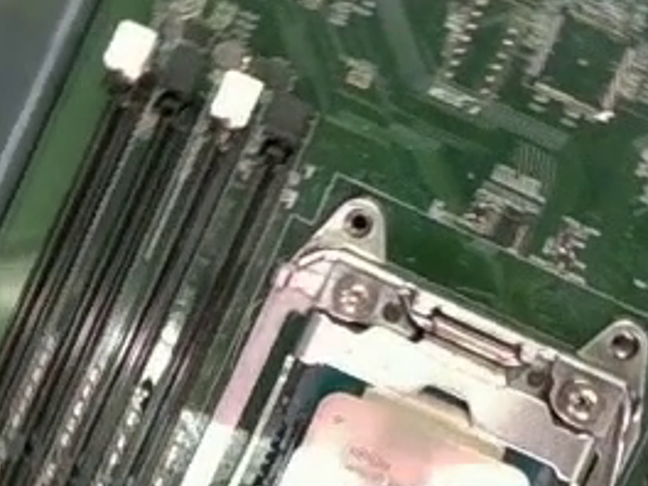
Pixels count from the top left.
- Depth to the cpu cover seen at (450, 322), please. (in cm) A rough figure will do.
- 18 cm, roughly.
- I want to know how far the point at (315, 77) is from the camera. (in cm) A rough figure will do.
- Estimated at 18 cm.
- How far is the point at (506, 256) from me, looking through this camera, in cm? A rough figure will do.
- About 19 cm from the camera.
- What's the z-distance of the point at (146, 192) from the camera, in cm? A rough figure will do.
- That's 18 cm.
- what depth is the point at (465, 175) at
(in cm) A rough figure will do.
- I'd estimate 19 cm.
- Along the viewing direction, how far away is the point at (92, 133), in cm? A rough figure will do.
- It's roughly 19 cm from the lens.
- What is the true 3D distance from the point at (506, 256) to the point at (465, 175), in cm? A rough figure will do.
- Looks like 2 cm.
